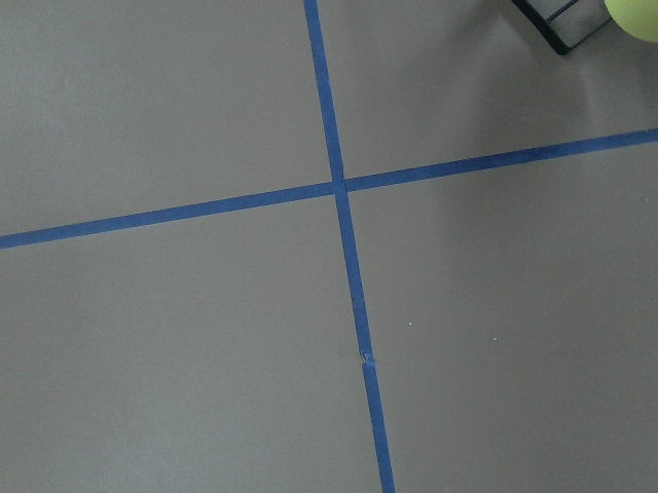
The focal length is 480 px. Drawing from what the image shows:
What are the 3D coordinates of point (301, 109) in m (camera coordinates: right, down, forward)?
(-0.021, -0.108, 0.369)

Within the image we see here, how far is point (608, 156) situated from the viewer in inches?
14.27

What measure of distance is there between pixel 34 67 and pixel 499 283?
0.400 metres

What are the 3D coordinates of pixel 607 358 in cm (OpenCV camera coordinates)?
(21.3, 8.4, 36.7)

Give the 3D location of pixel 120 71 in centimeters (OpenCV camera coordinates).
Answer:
(-16.3, -13.9, 37.2)

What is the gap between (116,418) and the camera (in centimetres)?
38.0

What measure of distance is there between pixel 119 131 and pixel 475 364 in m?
0.331

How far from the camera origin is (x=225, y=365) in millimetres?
376

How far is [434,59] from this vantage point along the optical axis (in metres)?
0.364

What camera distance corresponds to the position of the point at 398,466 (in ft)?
1.228

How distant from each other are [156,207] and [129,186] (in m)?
0.028

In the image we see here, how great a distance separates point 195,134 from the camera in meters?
0.372

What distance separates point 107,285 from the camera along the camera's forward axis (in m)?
0.377

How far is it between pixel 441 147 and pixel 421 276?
0.101 m

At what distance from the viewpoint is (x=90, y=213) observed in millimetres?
376

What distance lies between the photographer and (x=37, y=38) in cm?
37.3

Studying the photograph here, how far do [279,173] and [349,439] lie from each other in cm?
21.5

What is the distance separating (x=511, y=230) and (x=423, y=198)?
72 mm
